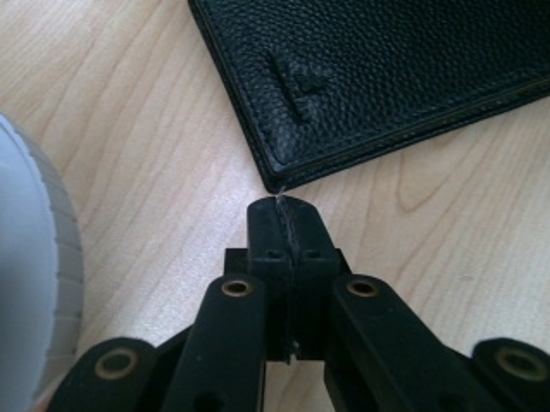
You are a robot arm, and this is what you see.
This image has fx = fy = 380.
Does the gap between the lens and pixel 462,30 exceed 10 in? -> no
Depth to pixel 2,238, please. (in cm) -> ~10.0 cm
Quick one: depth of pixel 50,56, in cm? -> ~13.5 cm
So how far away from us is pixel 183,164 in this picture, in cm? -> ~12.5 cm
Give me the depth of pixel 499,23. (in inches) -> ~5.2 in
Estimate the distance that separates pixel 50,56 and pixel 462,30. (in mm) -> ~148 mm
